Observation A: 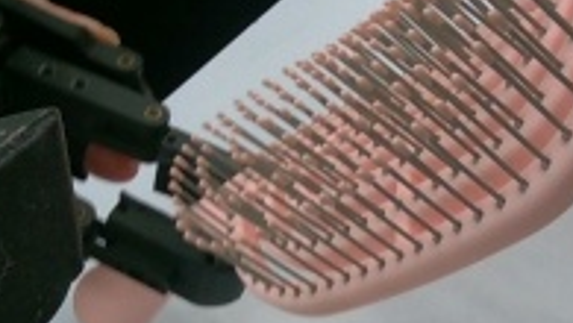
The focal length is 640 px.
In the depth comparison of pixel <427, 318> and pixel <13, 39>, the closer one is pixel <13, 39>.
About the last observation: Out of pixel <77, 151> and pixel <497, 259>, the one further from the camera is pixel <497, 259>.
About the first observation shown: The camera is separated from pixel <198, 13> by 1.261 m.
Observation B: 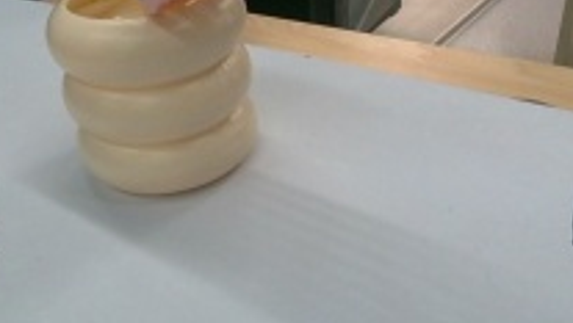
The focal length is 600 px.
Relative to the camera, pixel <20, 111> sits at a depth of 0.412 m.
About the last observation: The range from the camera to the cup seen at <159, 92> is 0.285 m.
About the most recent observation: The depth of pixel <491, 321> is 0.244 m.
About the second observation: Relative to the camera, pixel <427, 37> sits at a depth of 2.163 m.
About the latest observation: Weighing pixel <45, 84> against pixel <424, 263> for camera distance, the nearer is pixel <424, 263>.
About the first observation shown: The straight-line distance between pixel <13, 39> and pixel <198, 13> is 1.097 m.
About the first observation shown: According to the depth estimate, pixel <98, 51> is 0.205 m from the camera.
